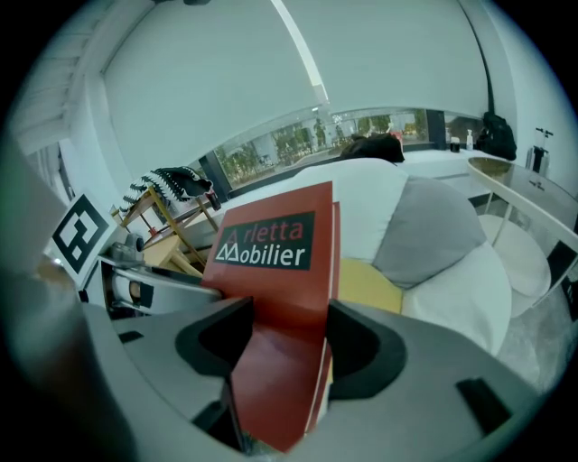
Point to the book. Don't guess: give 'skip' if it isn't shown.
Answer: (275, 272)
